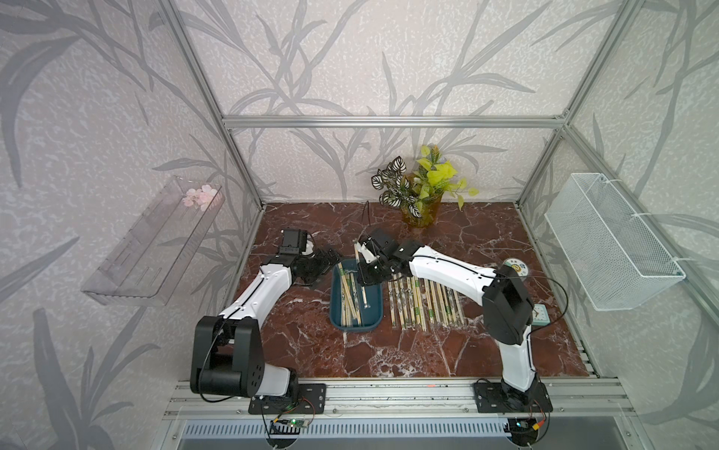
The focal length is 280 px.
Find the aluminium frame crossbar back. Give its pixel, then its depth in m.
(231, 122), 0.944 m
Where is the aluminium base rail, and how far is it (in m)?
(567, 399), 0.760 m
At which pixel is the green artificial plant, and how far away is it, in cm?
(431, 177), 97.8 cm
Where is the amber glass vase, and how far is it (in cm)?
(428, 208), 118.3 cm
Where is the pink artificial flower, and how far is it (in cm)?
(201, 198), 77.9 cm
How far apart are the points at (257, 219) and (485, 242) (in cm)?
97.6
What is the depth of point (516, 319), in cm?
51.2
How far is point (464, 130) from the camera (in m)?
1.018
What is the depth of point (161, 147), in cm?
72.5
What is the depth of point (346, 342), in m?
0.851
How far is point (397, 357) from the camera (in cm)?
82.1
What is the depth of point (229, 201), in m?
1.057
